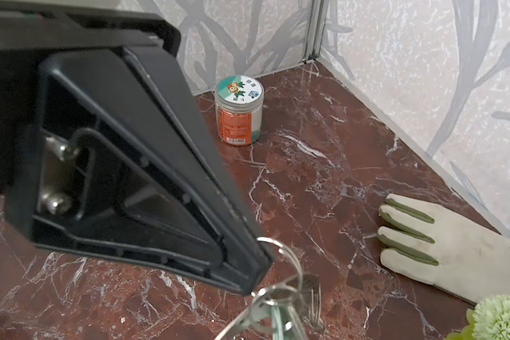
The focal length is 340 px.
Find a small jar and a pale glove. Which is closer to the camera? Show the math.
Small jar: pixel (237, 91), depth: about 58.5 cm
Pale glove: pixel (443, 249), depth: about 52.2 cm
Comparison: 52.2 < 58.5
Answer: pale glove
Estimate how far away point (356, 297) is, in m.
0.476
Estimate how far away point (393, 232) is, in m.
0.527
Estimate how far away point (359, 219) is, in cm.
55.9
